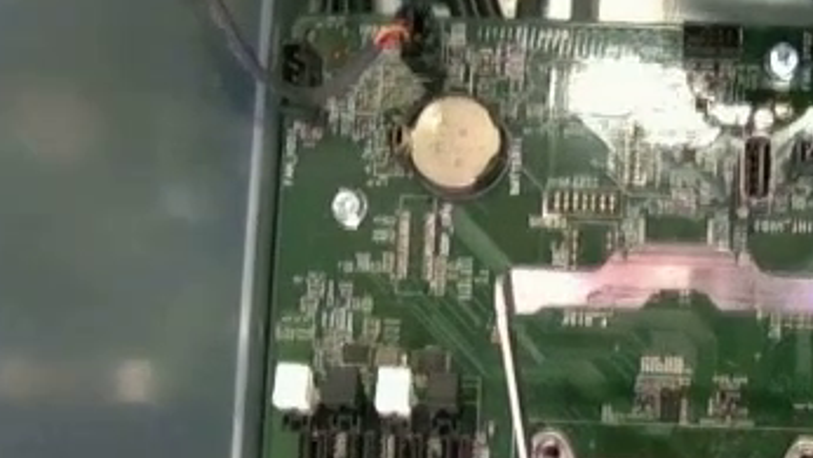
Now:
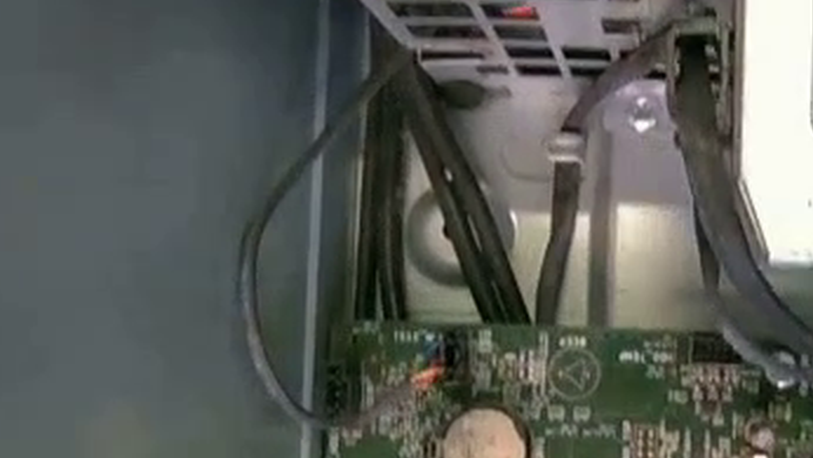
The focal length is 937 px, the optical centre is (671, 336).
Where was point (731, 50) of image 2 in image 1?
out of view
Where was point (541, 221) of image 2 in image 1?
out of view
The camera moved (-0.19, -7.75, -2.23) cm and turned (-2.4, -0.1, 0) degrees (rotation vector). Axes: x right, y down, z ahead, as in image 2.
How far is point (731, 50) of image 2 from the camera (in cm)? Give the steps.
Same point in image 1: out of view, so can't triangulate
Estimated depth ≈ 16.2 cm
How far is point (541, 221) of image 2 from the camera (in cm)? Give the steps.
Same point in image 1: out of view, so can't triangulate
Estimated depth ≈ 24.6 cm
